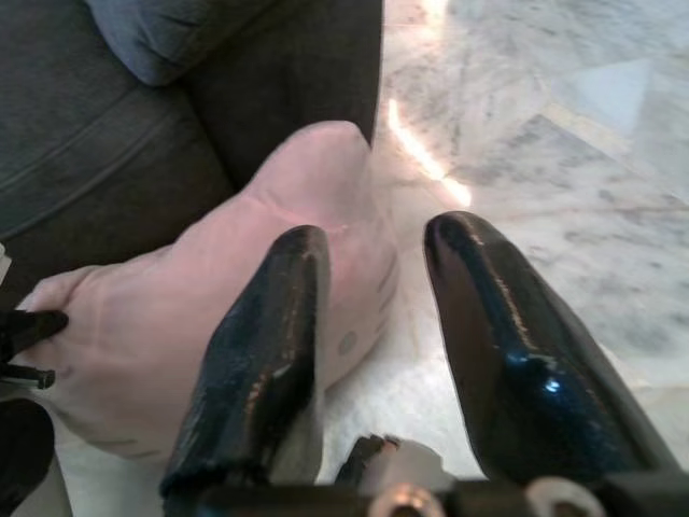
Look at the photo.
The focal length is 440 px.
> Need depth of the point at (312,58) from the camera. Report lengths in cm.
Around 43.7 cm.
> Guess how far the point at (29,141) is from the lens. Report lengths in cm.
Maybe 37.2 cm.
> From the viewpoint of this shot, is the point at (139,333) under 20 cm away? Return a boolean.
False
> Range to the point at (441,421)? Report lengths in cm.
59.0 cm.
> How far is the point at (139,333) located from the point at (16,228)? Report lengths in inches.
roughly 5.6 in
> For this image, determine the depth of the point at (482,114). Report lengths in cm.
90.9 cm.
